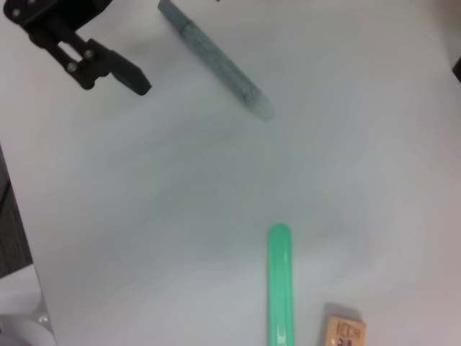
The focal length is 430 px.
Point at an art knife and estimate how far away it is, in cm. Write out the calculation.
Position in the image: (216, 62)
Edge pixels: (208, 66), (222, 52)
Size in pixels = √((222 - 208)² + (66 - 52)²) = 20 px
Actual size ≈ 1.5 cm
Depth = focal length · actual size / size in pixels = 430 · 1.5 / 20 = 32.2 cm
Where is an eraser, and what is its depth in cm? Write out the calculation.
Position in the image: (345, 332)
Edge pixels: (326, 330), (365, 330)
Size in pixels = 365 - 326 = 39 px
Actual size ≈ 2.3 cm
Depth = focal length · actual size / size in pixels = 430 · 2.3 / 39 = 25.4 cm
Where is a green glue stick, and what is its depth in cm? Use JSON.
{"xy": [279, 288], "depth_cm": 27.9}
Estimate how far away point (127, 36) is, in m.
0.355
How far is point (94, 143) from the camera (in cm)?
32.9
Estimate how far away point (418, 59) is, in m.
0.316
